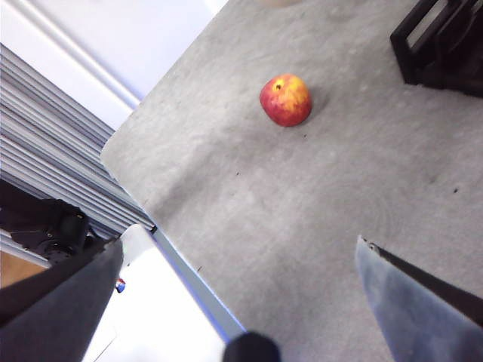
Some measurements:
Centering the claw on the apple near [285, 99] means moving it five centimetres to the right and zero centimetres up.
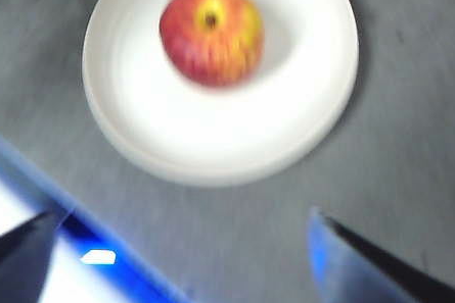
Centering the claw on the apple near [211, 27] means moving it one centimetre to the right and three centimetres up.
